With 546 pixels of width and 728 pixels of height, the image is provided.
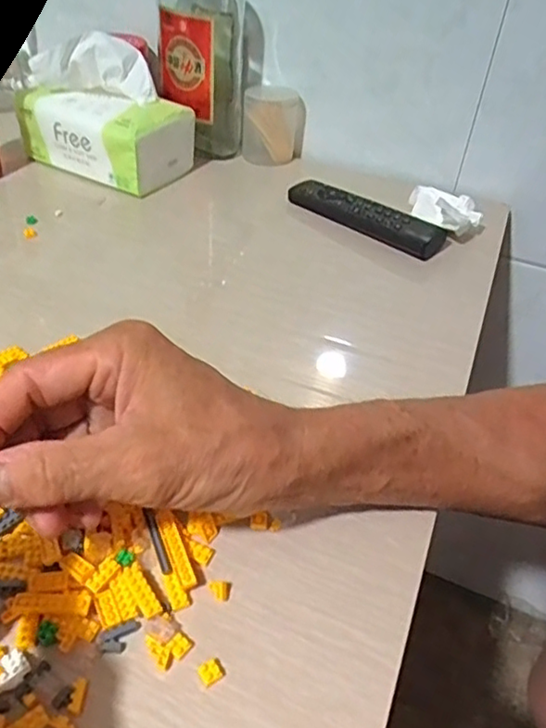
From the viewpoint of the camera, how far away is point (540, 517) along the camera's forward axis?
1.064 ft

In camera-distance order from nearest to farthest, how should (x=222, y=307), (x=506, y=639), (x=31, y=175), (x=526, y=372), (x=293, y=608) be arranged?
(x=293, y=608) < (x=222, y=307) < (x=31, y=175) < (x=526, y=372) < (x=506, y=639)

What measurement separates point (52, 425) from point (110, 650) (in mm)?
98

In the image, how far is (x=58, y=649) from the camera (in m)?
0.263

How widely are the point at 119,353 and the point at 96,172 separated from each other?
1.276ft

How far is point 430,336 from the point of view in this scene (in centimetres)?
45.4

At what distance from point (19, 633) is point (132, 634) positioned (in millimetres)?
47

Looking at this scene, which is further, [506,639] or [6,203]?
[506,639]

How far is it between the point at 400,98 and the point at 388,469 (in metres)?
0.439

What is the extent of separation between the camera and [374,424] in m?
0.282

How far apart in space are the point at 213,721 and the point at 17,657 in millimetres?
84

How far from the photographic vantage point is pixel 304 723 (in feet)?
0.831

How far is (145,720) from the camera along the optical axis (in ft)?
0.816

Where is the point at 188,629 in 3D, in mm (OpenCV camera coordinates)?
(-37, 115, 277)

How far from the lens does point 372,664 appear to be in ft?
0.895

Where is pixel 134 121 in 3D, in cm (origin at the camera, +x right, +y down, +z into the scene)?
(-12.5, -22.0, 55.1)

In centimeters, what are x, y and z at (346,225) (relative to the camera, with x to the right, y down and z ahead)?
(6.6, -12.5, 56.0)

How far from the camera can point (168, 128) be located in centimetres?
55.9

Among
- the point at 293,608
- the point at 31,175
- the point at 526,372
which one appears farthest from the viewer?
the point at 526,372

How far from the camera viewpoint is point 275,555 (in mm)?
308

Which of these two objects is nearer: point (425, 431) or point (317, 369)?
point (425, 431)

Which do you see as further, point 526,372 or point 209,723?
point 526,372

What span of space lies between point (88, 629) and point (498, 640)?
0.830 metres
